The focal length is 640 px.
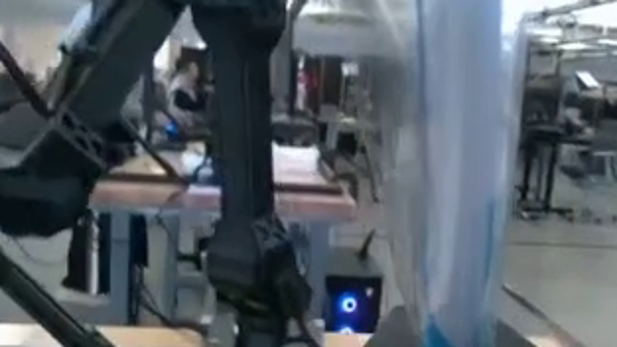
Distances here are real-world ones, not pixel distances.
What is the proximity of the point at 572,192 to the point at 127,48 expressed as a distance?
18.381 ft

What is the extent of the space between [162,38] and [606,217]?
5450 mm

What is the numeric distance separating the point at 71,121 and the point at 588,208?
5.552 m

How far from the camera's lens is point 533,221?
5.532m

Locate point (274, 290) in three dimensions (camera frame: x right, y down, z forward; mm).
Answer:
(-31, 114, 621)

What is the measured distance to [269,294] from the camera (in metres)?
0.619

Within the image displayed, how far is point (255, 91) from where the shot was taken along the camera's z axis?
22.81 inches

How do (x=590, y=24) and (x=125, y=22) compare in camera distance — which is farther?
(x=590, y=24)

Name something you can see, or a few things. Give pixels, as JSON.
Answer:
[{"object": "wrapped toothbrush", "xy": [452, 135]}]

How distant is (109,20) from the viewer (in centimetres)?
48.3

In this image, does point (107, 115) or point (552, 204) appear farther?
point (552, 204)

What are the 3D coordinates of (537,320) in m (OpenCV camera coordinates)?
(1.274, 0.815, 3.396)

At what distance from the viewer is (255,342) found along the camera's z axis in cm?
63.8

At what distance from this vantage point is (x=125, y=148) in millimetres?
467

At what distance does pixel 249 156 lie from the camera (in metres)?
0.590

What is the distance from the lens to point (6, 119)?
43.4 cm

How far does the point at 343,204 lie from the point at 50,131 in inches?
60.14

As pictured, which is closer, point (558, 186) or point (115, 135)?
point (115, 135)
